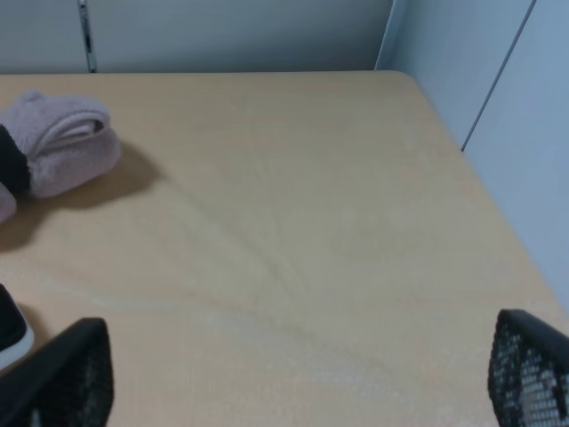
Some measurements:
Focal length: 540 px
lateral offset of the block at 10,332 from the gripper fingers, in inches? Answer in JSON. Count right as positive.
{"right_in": -7.3}

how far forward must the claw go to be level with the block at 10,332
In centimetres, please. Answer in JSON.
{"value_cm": 22.3}

